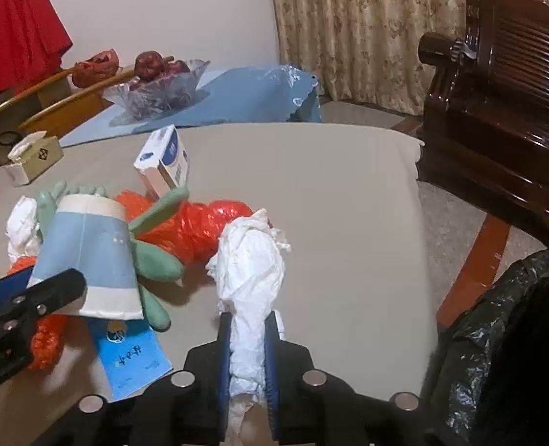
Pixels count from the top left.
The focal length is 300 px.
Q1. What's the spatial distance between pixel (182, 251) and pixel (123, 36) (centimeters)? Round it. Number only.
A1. 183

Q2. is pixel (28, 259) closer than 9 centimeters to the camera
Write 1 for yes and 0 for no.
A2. 0

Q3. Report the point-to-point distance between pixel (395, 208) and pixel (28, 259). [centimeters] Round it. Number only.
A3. 34

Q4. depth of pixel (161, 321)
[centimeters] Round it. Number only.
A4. 18

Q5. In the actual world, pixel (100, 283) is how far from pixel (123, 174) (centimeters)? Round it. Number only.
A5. 29

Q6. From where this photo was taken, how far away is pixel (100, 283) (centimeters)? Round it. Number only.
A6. 15

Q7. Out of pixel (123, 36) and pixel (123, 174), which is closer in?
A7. pixel (123, 174)

